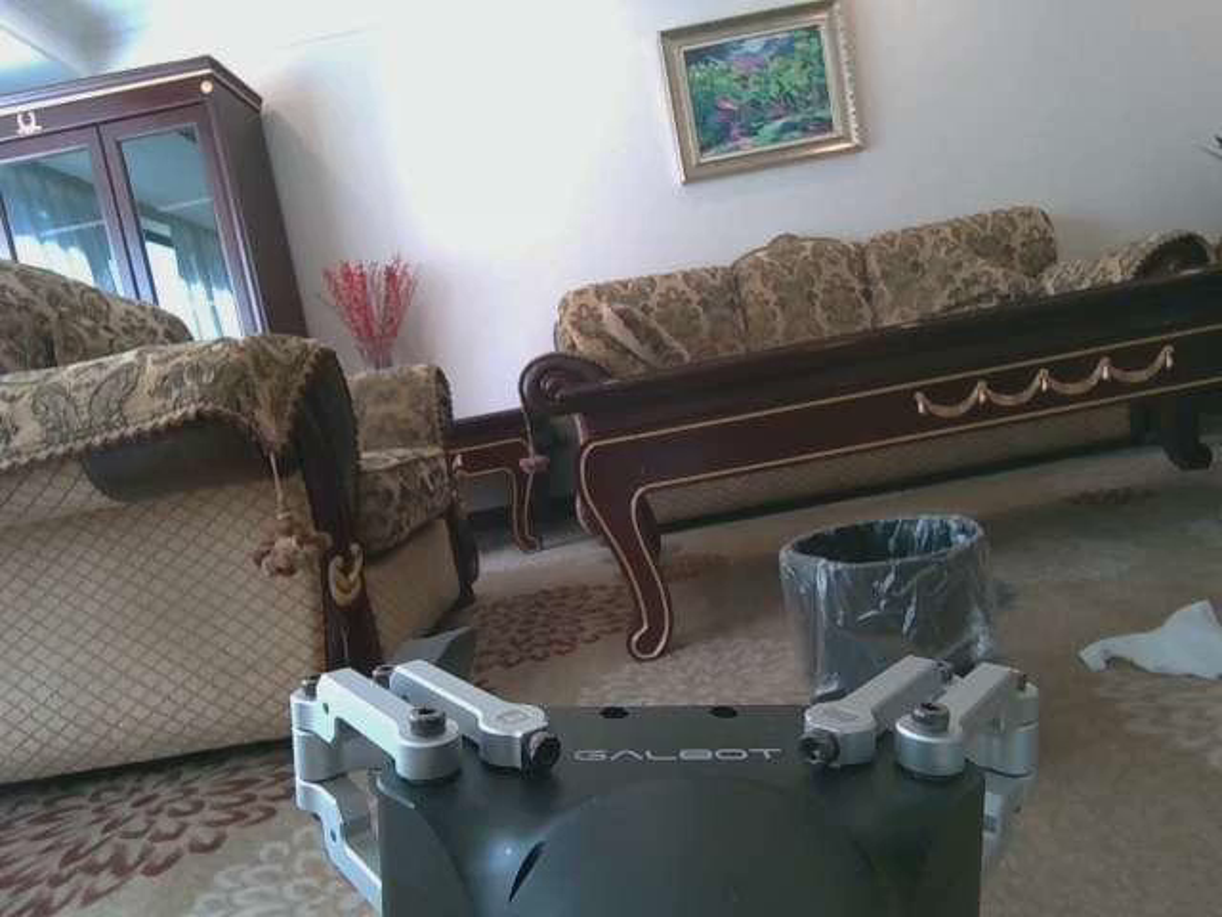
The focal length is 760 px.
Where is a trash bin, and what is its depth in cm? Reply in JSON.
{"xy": [884, 591], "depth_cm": 77.3}
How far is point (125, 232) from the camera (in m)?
2.975
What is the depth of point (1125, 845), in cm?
66.8
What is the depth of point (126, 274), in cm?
299.7
